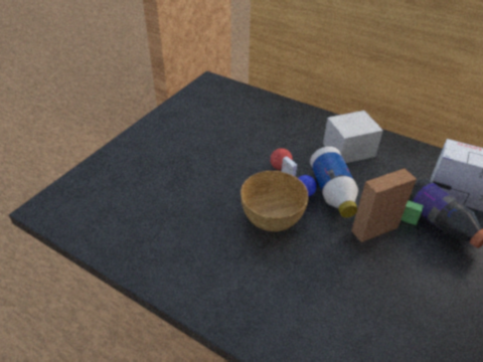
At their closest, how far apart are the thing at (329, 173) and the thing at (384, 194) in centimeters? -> 1.4
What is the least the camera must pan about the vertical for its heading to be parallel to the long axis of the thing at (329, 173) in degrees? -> 10
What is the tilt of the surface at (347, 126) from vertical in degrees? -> 90
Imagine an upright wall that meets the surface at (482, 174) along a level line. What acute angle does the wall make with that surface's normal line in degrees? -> 90
